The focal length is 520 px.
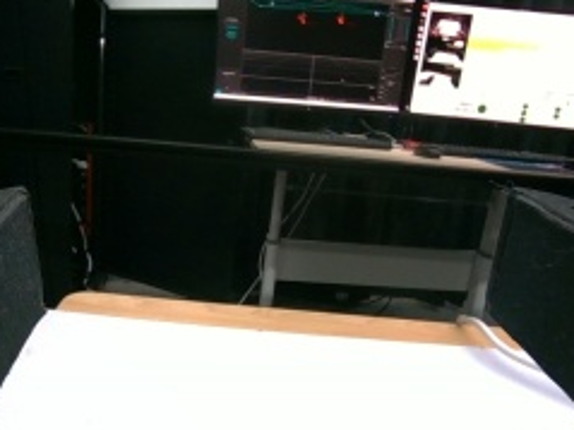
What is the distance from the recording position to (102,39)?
6.743ft

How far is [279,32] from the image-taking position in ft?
5.680

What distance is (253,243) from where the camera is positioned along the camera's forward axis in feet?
7.042

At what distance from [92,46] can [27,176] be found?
807mm

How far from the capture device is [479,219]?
2328 mm

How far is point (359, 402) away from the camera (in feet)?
1.235

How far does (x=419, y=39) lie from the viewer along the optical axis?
5.964 feet

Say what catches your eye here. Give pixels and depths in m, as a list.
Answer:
- monitors (421, 49): 1.824 m

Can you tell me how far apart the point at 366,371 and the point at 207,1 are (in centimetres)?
211.3

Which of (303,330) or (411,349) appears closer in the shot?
(411,349)

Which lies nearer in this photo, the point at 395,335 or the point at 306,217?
the point at 395,335

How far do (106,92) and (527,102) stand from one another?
1578 millimetres

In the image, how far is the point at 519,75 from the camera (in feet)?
6.107

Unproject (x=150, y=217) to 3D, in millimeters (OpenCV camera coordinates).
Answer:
(-568, 10, 2104)

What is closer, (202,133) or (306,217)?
(202,133)

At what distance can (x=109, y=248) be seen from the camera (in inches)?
84.78

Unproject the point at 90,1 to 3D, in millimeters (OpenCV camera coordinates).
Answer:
(-655, -710, 1689)

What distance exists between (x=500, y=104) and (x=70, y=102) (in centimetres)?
140.7
